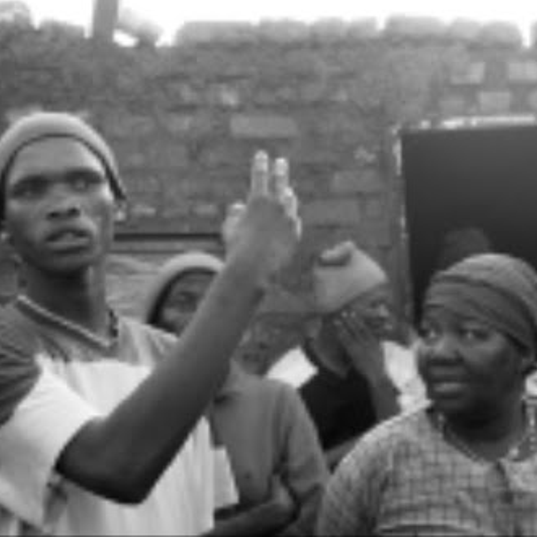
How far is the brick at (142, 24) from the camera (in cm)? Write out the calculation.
Endpoints: (118, 14), (159, 39)
Physical size ≈ 21.3 cm
Size in the image = sqrt((159 - 118)^2 + (39 - 14)^2) = 48 px
Focal length ≈ 1260 px
Distance = focal length * physical size / size in the image = 1260 * 21.3 / 48 = 559.1 cm
